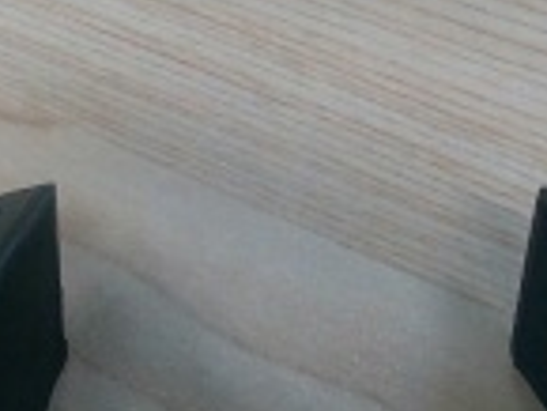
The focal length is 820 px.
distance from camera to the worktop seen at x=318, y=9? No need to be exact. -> About 0.14 meters
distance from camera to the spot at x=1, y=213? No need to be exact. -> About 0.08 meters
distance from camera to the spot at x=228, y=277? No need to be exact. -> About 0.11 meters
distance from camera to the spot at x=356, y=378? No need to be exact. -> About 0.11 meters
